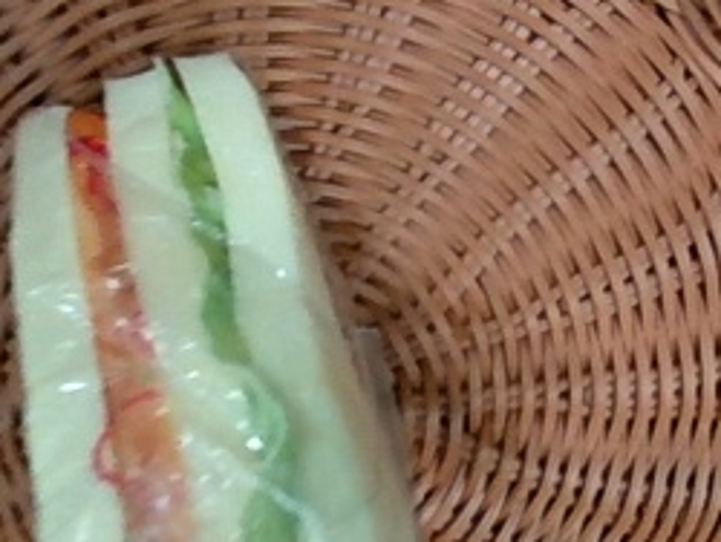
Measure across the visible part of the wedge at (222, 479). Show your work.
True size ~ 6.0 cm
Endpoints: (33, 494), (401, 466)
Size in the image = sqrt((401 - 33)**2 + (494 - 466)**2) = 369 px
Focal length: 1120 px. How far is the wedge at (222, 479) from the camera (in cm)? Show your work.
Distance = focal length * true size / size in the image = 1120 * 6.0 / 369 = 18.2 cm
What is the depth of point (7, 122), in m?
0.230
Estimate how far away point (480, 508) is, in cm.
24.9
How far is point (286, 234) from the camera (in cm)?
19.0
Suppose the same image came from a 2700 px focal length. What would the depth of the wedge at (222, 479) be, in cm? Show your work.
Distance = focal length * true size / size in the image = 2700 * 6.0 / 369 = 43.9 cm
